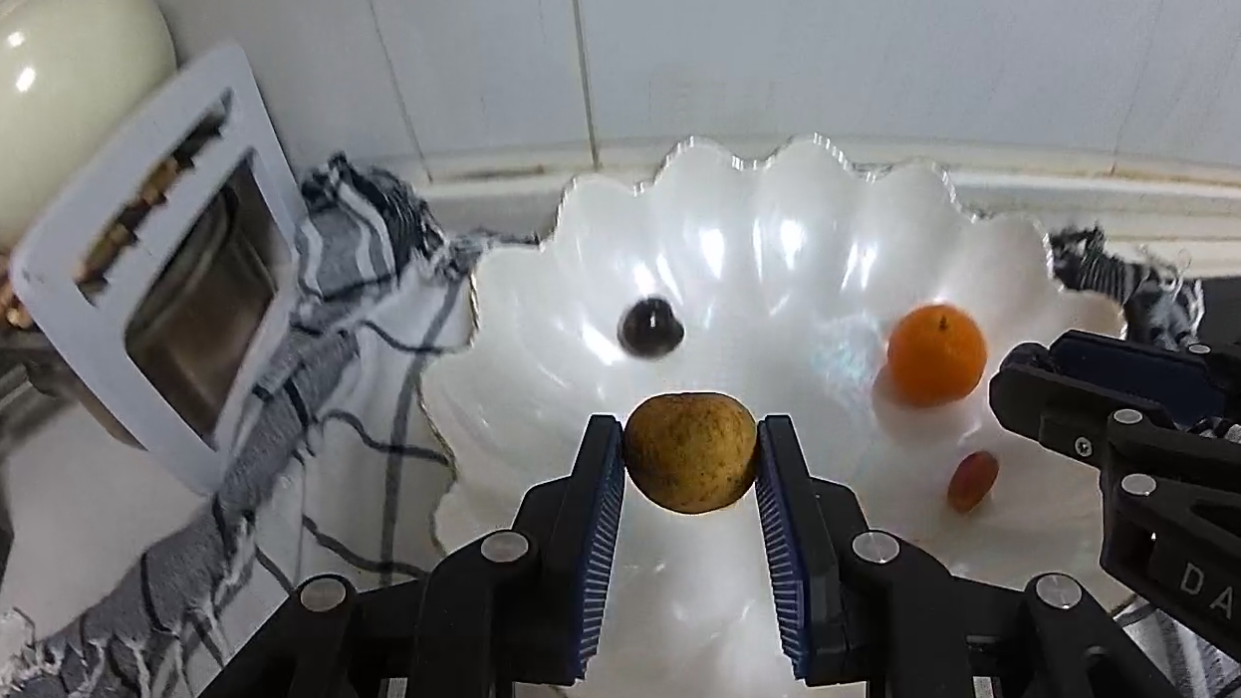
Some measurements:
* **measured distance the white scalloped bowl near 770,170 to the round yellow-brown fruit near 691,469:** 9 inches
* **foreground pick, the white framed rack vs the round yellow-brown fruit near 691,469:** The round yellow-brown fruit
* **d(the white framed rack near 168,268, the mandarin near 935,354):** 14 inches
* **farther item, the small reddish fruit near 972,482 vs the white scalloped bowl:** The white scalloped bowl
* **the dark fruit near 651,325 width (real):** 1 inch
